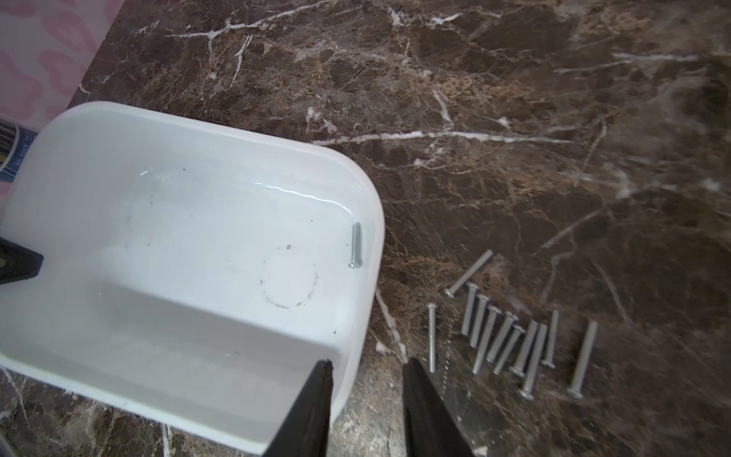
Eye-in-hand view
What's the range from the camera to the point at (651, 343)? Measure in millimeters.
The depth is 150 mm.
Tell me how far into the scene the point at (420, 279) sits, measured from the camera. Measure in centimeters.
I'd say 19.6 cm.
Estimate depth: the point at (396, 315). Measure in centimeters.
About 19.5 cm from the camera.
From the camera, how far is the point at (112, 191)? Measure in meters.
Close to 0.232 m.
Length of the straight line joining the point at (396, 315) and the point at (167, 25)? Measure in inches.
20.1 in
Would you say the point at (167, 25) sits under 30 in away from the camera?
Yes
